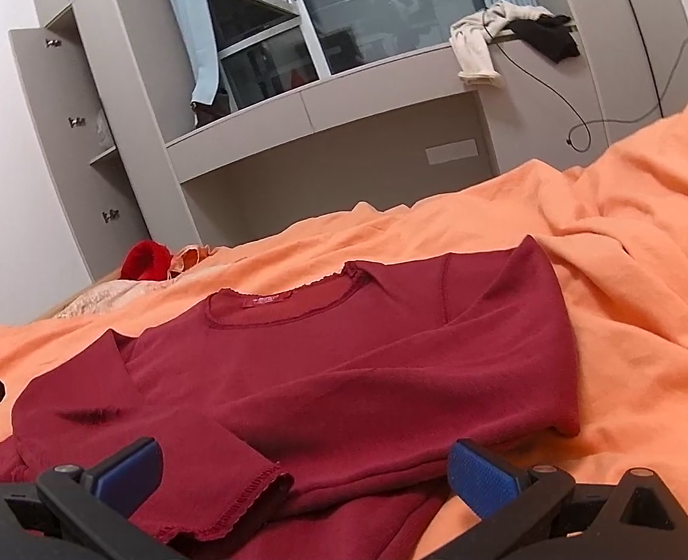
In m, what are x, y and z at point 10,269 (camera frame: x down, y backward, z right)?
(-0.094, -1.567, -1.456)

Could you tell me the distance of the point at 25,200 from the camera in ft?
5.478

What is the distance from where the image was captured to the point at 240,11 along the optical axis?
86.84 inches

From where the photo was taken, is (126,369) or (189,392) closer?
(189,392)

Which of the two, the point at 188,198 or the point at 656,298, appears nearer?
the point at 656,298

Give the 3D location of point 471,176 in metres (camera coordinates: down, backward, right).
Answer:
(-0.528, -2.142, 0.639)

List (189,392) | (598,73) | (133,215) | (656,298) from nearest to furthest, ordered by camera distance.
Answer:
(656,298) → (189,392) → (598,73) → (133,215)

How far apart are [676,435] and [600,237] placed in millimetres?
177

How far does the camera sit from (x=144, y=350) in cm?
42.7

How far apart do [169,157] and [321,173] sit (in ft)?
2.610

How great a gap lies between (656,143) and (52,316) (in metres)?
1.347

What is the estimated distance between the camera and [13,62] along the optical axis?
1613 millimetres

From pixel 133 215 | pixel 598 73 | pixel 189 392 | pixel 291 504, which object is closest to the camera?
pixel 291 504

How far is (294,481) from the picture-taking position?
0.186 m

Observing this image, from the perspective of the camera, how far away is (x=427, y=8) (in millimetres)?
2146

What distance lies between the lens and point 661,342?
0.634ft

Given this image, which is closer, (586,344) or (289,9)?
(586,344)

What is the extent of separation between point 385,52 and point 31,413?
245.4 cm

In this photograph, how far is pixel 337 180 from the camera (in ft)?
7.612

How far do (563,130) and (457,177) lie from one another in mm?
733

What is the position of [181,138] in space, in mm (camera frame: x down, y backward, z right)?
(-668, -1889, -730)

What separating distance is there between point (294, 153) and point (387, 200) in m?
0.548

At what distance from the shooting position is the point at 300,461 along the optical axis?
20.4cm
